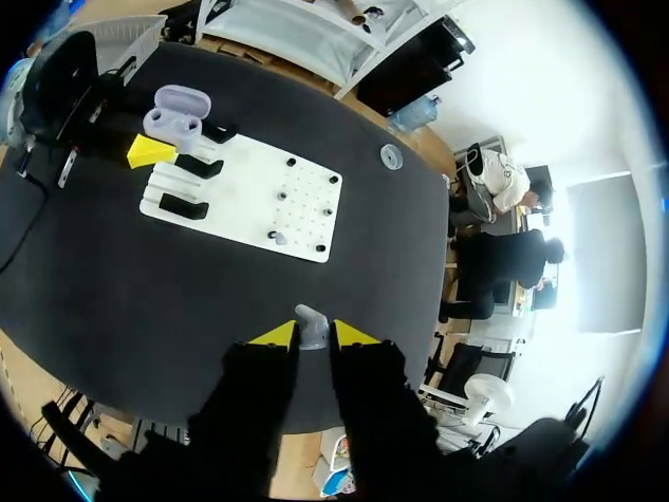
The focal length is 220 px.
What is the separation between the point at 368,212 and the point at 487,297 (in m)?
1.50

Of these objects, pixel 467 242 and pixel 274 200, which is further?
pixel 467 242

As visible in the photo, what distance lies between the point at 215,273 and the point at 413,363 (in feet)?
1.61

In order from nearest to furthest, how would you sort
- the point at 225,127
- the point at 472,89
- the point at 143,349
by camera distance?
the point at 143,349
the point at 225,127
the point at 472,89

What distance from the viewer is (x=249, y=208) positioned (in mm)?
296

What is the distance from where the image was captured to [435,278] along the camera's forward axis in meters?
0.54

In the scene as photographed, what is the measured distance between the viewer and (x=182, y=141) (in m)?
0.12

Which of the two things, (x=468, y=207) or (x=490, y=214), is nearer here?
(x=490, y=214)

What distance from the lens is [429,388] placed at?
1.21m

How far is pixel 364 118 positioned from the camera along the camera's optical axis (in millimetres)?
439

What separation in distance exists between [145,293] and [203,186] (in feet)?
0.55

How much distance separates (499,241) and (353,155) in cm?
145.6

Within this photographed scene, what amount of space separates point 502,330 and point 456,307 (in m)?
0.68

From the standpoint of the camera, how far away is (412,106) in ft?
4.60

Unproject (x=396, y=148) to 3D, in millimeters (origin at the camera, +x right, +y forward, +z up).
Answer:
(147, 466, 236)

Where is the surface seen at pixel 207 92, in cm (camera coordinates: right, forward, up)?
(-20.9, 25.9, 26.6)

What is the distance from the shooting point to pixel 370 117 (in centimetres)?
149.8

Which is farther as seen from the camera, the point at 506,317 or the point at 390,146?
the point at 506,317

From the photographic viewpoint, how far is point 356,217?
0.40 metres

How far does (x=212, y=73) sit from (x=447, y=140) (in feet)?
8.00

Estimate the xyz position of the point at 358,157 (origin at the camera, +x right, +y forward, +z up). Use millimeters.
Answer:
(50, 419, 185)

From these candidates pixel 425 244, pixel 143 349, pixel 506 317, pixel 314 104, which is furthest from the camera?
pixel 506 317

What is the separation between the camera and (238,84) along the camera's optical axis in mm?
288
